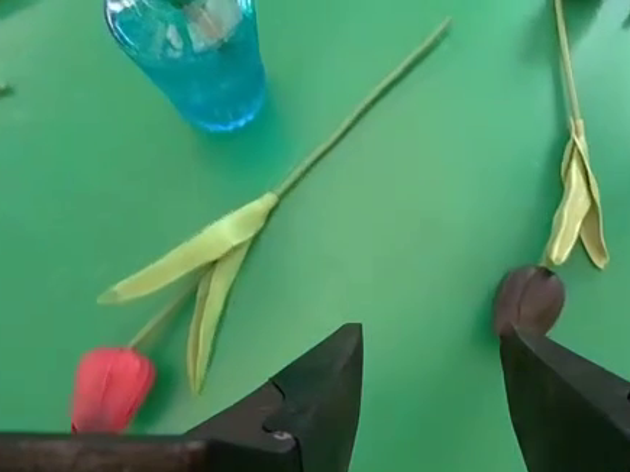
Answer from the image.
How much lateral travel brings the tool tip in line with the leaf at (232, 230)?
From here, 9.0 cm left.
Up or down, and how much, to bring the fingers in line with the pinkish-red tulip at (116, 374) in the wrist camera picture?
I'd say 6.8 cm down.
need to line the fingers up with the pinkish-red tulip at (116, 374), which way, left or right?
Left, judging by the image.
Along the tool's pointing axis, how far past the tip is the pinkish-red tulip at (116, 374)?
About 9.3 cm.
